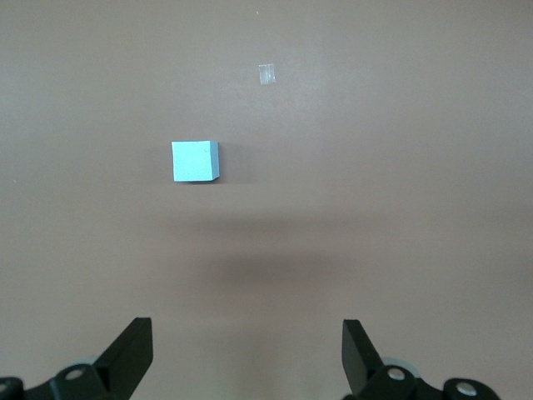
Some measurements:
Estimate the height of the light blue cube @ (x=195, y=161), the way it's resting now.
5 cm

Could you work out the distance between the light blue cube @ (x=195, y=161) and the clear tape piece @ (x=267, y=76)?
18 cm

